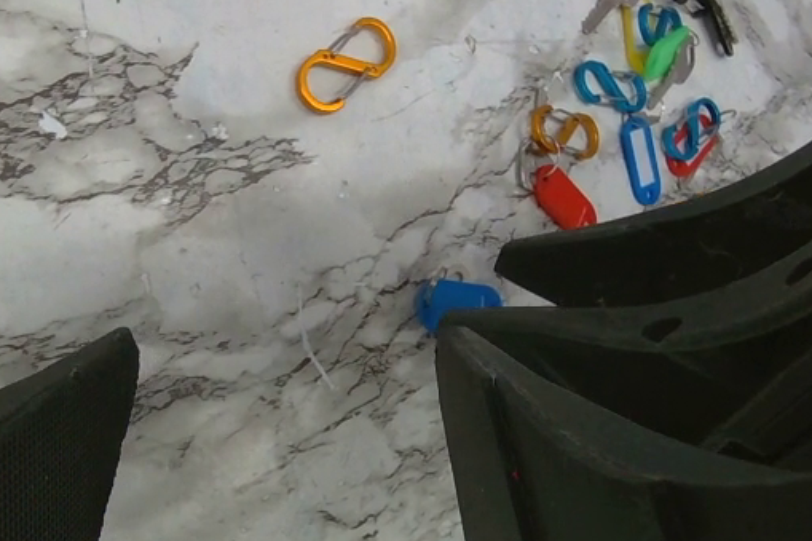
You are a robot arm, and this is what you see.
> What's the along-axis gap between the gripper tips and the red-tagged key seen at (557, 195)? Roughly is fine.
5 in.
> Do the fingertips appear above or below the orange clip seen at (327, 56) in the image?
Below.
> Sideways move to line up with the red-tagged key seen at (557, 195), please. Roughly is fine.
Right 5 in.
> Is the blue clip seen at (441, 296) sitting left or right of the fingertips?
Right.
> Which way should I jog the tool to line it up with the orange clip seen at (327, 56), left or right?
Right.
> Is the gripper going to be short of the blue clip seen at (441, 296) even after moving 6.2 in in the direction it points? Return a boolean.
False
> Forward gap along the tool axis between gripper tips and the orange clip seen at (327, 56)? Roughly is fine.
5 in.
